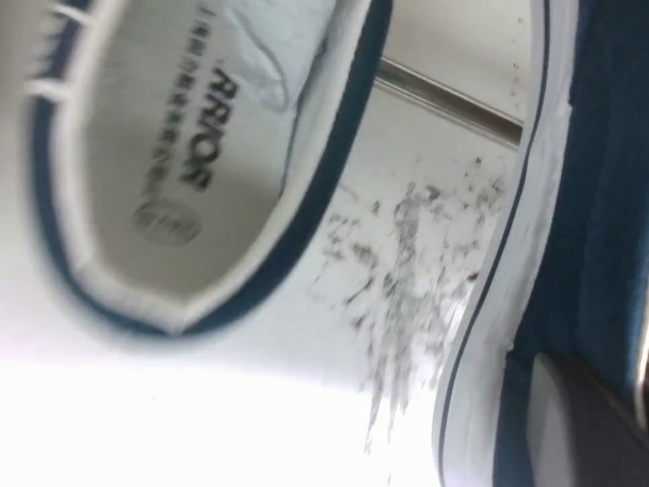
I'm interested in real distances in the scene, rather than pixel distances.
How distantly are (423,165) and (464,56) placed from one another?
5.5 cm

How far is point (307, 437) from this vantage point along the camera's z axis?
0.277 m

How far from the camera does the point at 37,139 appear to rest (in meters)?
0.239

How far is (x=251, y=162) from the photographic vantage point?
0.848ft

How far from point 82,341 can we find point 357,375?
120mm

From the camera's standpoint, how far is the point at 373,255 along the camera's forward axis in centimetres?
28.1

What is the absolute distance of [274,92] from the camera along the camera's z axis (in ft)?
0.854

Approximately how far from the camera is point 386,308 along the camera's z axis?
28.3cm

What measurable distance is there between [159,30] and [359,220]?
115mm

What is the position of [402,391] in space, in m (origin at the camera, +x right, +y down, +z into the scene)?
(0.036, 0.069, 0.285)

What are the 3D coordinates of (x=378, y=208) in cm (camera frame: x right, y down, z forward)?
(2.5, -1.6, 28.1)

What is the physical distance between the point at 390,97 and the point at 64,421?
0.199m

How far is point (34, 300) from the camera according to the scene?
0.826 ft

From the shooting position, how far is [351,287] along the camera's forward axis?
0.279 meters

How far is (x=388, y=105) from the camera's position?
28.1 centimetres

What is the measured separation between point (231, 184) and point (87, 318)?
8.2cm

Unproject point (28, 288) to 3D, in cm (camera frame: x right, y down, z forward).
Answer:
(-12.0, 1.8, 25.0)

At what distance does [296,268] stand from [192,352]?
58mm
